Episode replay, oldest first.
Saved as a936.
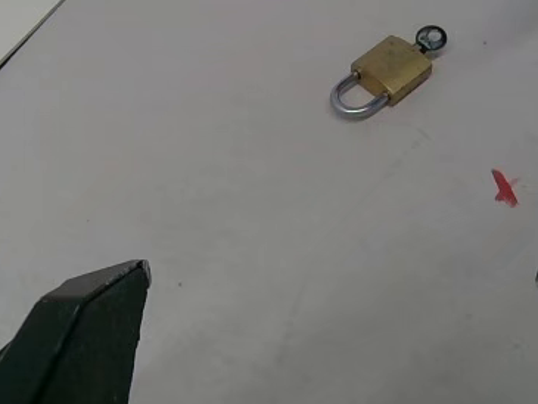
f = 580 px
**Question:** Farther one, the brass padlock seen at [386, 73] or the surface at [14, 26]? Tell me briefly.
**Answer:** The surface at [14, 26] is further away.

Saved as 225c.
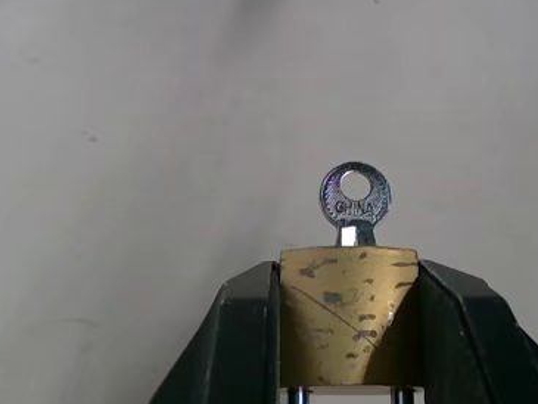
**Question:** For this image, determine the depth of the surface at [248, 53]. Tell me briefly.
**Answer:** 18.6 cm from the camera.

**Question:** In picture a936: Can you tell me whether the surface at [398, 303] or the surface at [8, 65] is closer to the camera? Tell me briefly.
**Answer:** The surface at [398, 303] is in front.

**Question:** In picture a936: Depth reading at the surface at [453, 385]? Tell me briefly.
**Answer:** Around 15.9 cm.

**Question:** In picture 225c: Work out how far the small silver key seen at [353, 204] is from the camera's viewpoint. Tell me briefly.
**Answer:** Close to 11.1 cm.

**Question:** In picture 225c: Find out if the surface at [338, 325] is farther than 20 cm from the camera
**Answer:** nope

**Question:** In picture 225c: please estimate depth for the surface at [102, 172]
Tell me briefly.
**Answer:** 16.0 cm from the camera.

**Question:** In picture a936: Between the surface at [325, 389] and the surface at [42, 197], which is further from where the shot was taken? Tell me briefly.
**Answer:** It's the surface at [42, 197].

